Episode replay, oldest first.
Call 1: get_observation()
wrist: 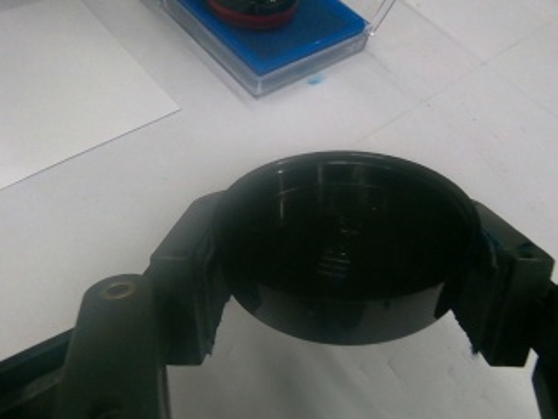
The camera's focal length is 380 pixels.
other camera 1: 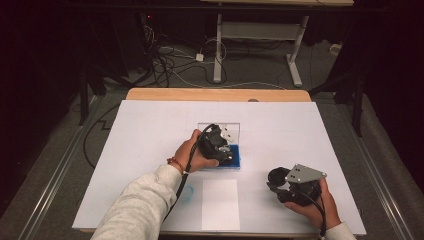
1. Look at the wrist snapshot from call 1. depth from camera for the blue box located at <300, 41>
Approximately 20.5 centimetres
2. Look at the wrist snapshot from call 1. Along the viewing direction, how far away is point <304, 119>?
Approximately 19.4 centimetres
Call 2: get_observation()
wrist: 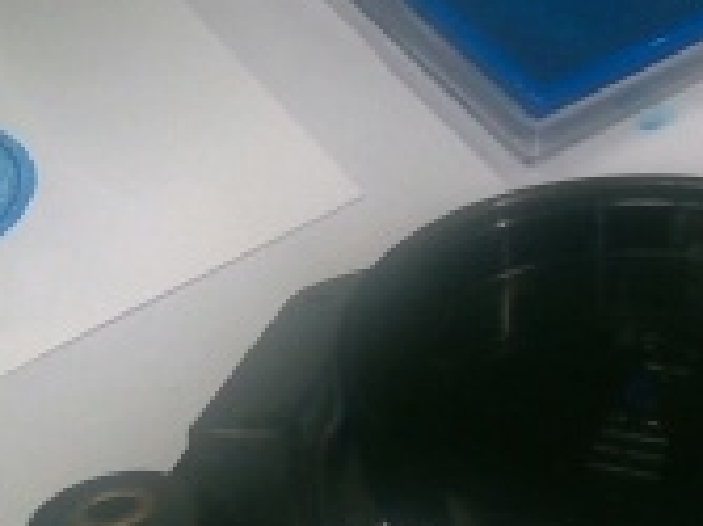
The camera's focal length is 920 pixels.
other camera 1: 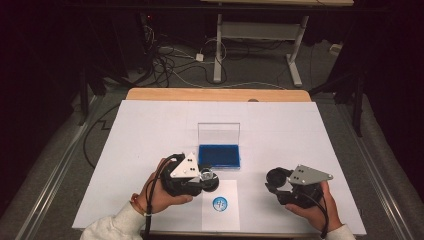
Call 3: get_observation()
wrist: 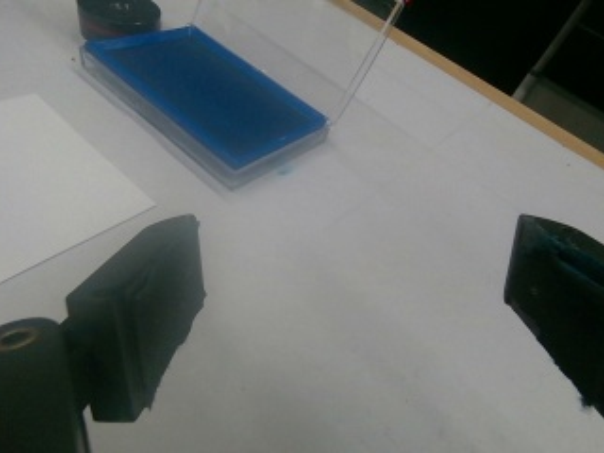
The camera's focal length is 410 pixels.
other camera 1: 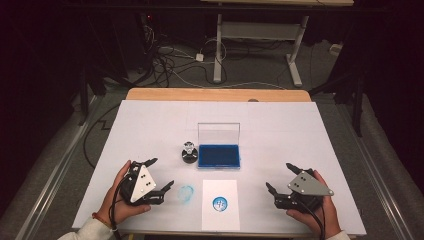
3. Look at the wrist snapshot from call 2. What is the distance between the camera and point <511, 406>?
Approximately 10.0 centimetres
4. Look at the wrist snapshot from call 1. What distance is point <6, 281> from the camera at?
Approximately 13.4 centimetres
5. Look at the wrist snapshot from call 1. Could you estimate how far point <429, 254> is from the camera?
Approximately 9.8 centimetres
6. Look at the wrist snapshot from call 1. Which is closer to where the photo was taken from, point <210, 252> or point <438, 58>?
Point <210, 252>
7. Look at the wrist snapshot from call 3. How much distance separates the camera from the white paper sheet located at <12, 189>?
Approximately 18.9 centimetres
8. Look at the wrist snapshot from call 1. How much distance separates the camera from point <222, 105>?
Approximately 19.1 centimetres
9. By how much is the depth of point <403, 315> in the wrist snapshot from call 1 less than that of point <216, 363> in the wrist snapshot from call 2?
11.0 centimetres
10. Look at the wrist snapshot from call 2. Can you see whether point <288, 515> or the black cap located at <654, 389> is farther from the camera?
The black cap located at <654, 389>
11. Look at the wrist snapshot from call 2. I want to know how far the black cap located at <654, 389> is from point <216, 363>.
Approximately 10.5 centimetres
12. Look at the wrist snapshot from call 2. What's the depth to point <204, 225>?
Approximately 20.7 centimetres
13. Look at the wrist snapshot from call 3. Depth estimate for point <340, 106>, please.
Approximately 27.0 centimetres
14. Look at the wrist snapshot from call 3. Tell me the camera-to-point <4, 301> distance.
Approximately 15.5 centimetres
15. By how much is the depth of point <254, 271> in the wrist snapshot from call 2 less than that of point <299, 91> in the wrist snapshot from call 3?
9.1 centimetres
